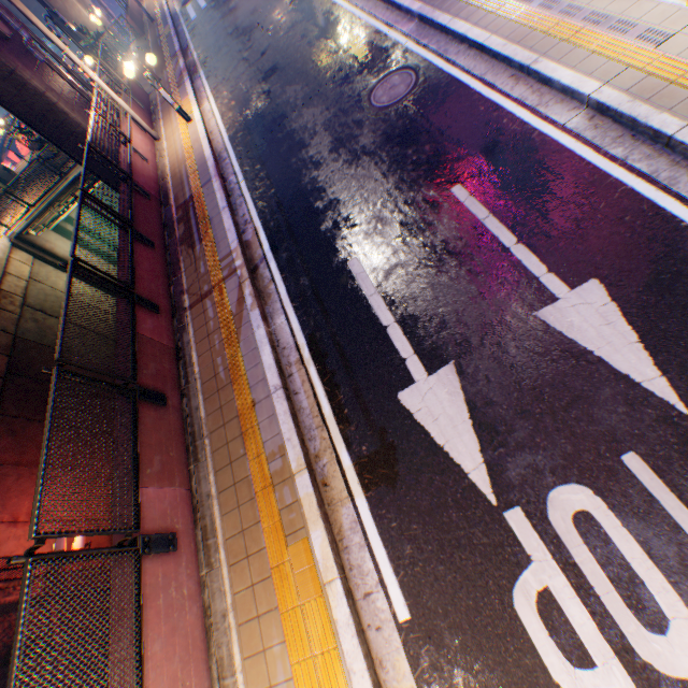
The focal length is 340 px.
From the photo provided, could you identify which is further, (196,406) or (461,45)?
(461,45)

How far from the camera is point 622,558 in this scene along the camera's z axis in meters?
3.23

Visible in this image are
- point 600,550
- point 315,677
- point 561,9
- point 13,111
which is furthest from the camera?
point 13,111

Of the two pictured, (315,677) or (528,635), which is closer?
(528,635)

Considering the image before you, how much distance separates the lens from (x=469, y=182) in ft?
18.8

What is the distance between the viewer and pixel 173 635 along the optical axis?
4230 mm

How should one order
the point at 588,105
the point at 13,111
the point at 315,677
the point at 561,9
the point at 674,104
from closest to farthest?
the point at 315,677 < the point at 674,104 < the point at 588,105 < the point at 561,9 < the point at 13,111

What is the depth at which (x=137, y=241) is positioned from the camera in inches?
326

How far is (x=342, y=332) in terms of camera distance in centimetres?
577

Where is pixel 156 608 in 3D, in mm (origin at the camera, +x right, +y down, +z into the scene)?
(-2307, 3259, 4230)

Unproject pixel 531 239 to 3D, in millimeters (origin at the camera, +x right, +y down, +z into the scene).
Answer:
(2646, -1478, 4852)

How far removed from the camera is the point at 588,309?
4.18m

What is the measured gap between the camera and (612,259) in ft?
14.0

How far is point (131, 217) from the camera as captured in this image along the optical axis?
27.3 feet

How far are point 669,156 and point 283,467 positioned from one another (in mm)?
6609

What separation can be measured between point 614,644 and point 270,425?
178 inches

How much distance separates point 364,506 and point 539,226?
4.56 m

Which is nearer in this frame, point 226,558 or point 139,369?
point 226,558

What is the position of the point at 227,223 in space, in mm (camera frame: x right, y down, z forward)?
(-2848, -2953, 8398)

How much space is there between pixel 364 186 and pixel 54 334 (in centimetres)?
1807

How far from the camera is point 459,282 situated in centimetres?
512

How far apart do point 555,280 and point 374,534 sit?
4013 mm

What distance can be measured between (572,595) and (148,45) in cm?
2875
